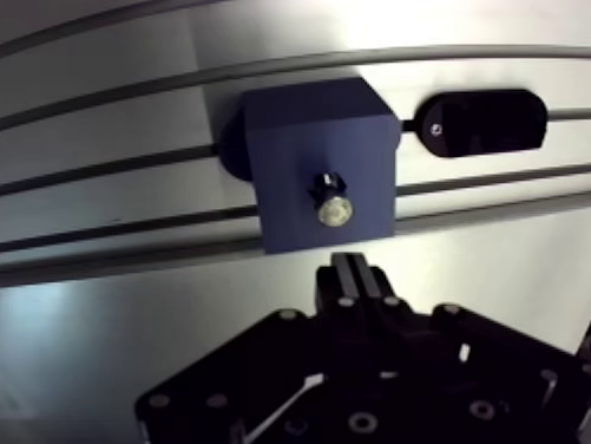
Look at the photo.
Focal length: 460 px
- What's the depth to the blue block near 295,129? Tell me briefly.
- 21.5 centimeters from the camera.
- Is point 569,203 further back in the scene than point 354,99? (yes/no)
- yes
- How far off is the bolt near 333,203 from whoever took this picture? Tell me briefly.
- The depth is 21.4 centimeters.
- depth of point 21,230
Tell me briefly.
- It's about 30.6 centimeters away.
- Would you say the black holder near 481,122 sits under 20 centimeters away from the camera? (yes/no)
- no
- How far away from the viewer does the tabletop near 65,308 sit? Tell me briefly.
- The camera is 33.7 centimeters from the tabletop near 65,308.
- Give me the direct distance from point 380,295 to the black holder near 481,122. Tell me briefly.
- That's roughly 17.6 centimeters.
